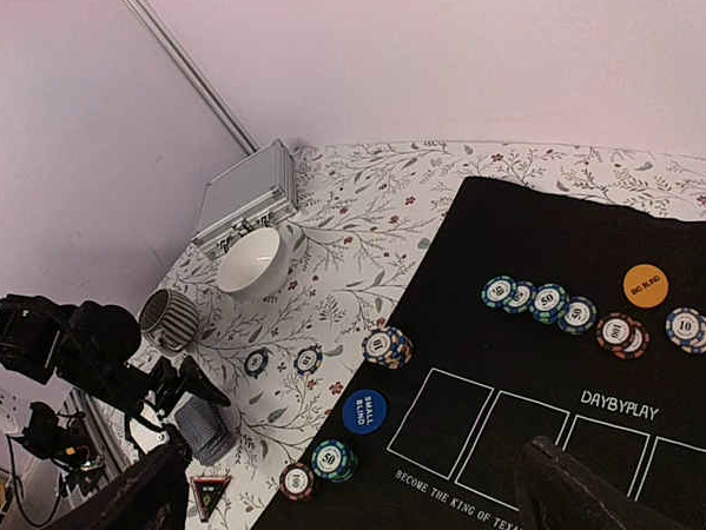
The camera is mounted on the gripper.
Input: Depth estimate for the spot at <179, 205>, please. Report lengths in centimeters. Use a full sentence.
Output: The distance from the camera to the spot at <179, 205> is 88.7 cm.
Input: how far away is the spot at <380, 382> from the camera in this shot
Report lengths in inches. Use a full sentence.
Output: The range from the camera to the spot at <380, 382> is 16.3 in.
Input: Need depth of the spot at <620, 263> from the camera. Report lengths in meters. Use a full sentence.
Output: Seen from the camera, the spot at <620, 263> lies at a depth of 0.354 m.
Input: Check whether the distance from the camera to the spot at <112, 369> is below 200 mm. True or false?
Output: false
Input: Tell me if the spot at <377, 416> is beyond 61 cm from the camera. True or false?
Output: false
